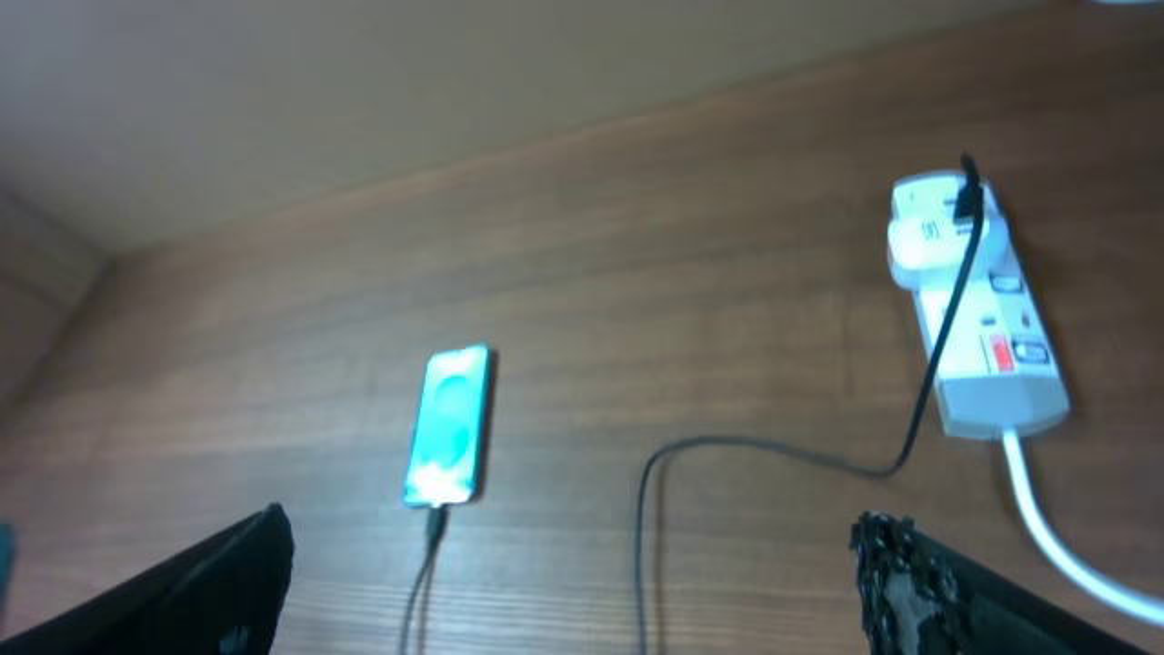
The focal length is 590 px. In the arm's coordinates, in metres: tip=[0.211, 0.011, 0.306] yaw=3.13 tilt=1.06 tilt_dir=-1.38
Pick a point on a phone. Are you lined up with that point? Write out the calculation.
Phone: at (442, 479)
Spot straight below the gripper: below the image
Offset right in the image ≈ -0.232 m
Offset up in the image ≈ 0.146 m
Image right, in the arm's axes = (cos(yaw), sin(yaw)) = (cos(3.13), sin(3.13)) = (-1.000, 0.012)
Image up, in the arm's axes = (-sin(yaw), cos(yaw)) = (-0.012, -1.000)
Move = offset right × image right + offset up × image up = -0.232 × (-1.000, 0.012) + 0.146 × (-0.012, -1.000) = (0.230, -0.149) m
New position = tip + move = (0.211, 0.011) + (0.230, -0.149) = (0.441, -0.138) m
Length of the move = √(0.230² + (-0.149)²) = 0.274 m
Lined up (within 0.02 m)? 0.274 ≥ 0.02, so no
